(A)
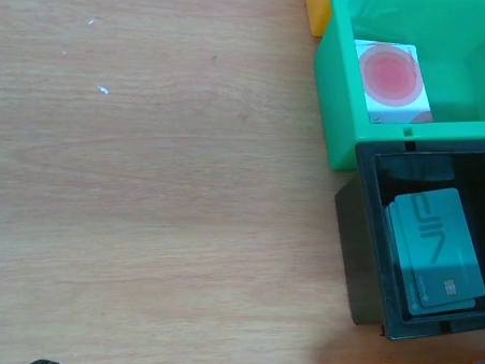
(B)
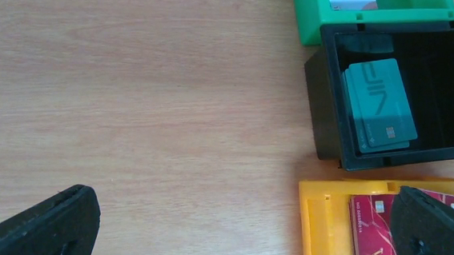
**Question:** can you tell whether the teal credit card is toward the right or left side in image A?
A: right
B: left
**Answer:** A

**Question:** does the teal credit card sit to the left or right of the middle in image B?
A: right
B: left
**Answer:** A

